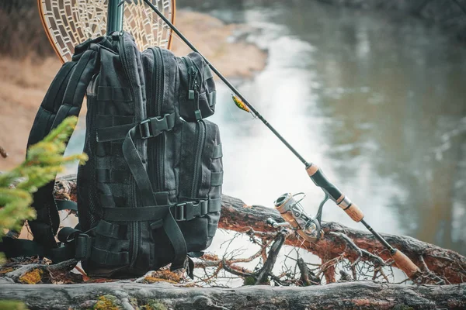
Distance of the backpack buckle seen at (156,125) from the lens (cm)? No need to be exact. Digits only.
133
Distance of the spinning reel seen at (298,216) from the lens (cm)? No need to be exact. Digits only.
150
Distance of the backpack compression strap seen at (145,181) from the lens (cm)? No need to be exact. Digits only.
133
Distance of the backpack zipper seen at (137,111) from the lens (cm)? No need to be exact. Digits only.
132
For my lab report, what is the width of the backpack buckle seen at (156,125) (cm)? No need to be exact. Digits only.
3
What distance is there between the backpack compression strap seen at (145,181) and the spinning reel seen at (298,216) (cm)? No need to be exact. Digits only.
33
